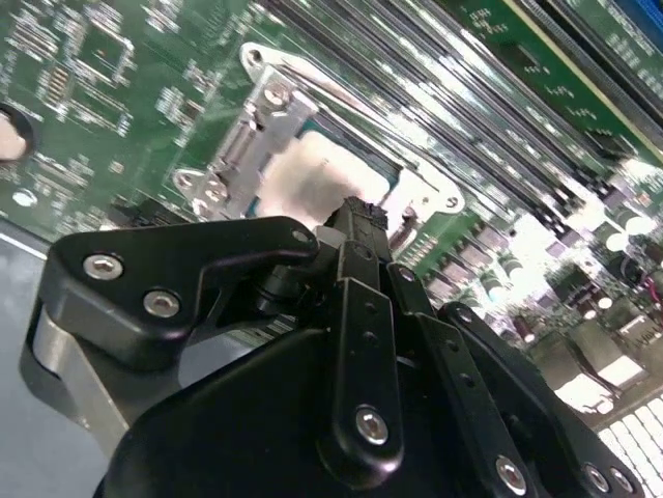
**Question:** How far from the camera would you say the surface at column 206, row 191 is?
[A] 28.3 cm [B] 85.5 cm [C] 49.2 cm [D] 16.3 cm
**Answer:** D

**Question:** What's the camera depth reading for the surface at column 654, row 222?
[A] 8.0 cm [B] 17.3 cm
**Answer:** B

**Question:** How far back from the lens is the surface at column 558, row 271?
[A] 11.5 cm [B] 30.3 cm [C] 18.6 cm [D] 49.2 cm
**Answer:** C

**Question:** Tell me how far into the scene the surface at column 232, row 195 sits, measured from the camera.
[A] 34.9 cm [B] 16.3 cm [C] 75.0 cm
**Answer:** B

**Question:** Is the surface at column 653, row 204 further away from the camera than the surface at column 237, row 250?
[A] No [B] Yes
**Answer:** B

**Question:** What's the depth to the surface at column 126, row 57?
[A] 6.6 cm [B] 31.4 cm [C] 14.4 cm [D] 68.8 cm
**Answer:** C

